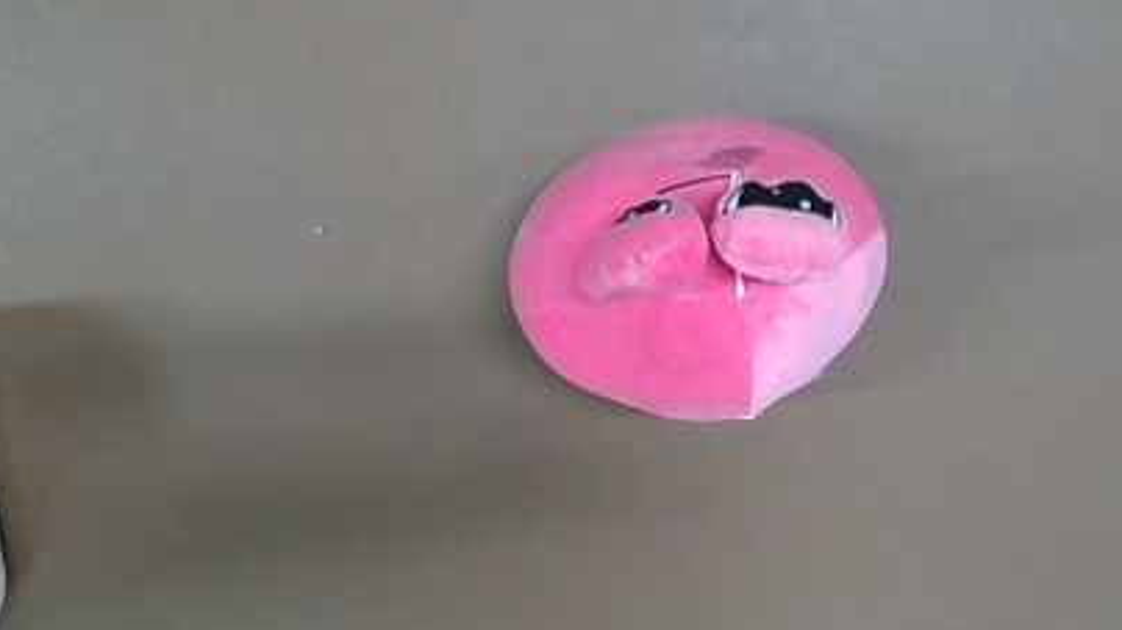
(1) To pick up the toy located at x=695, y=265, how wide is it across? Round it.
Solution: 17 cm
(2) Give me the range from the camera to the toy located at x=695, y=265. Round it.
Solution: 43 cm
